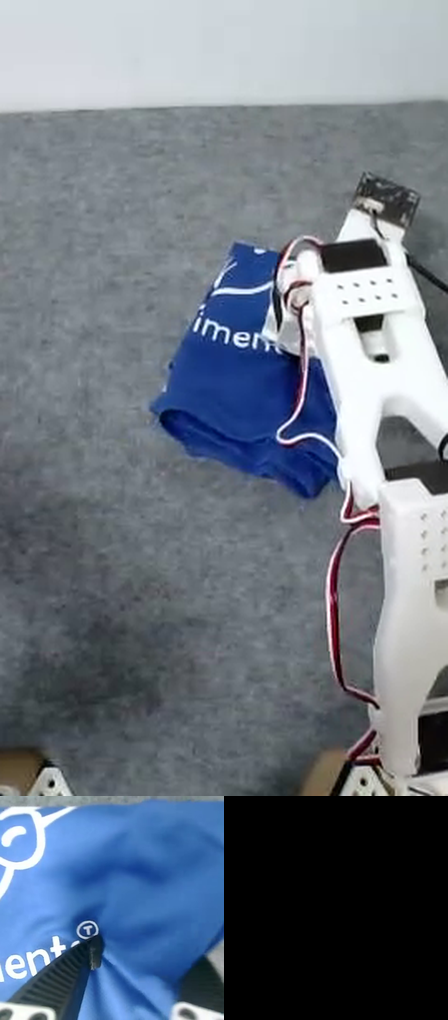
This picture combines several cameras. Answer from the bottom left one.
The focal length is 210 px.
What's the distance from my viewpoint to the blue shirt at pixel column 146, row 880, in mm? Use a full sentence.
In this image, the depth of the blue shirt at pixel column 146, row 880 is roughly 103 mm.
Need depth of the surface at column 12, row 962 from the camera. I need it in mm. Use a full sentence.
The surface at column 12, row 962 appears at a camera distance of 124 mm.
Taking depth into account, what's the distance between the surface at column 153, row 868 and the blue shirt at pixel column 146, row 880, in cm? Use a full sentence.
The surface at column 153, row 868 and the blue shirt at pixel column 146, row 880 sit about 0.7 cm from each other.
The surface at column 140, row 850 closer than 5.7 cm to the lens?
no
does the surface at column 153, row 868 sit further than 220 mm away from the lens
no
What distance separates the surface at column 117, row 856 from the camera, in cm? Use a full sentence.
From the lens, the surface at column 117, row 856 is about 10.2 cm away.
